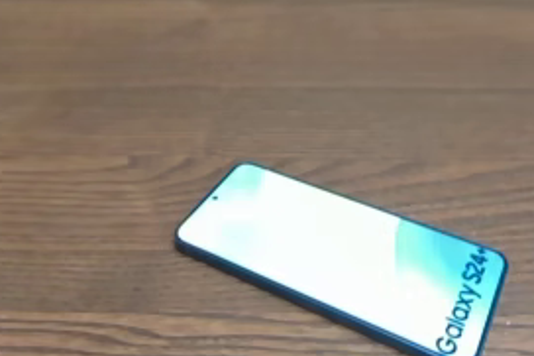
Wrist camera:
camera range to the phone at x=381, y=272 - 30.9 cm
the phone at x=381, y=272 maximum length - 15.6 cm
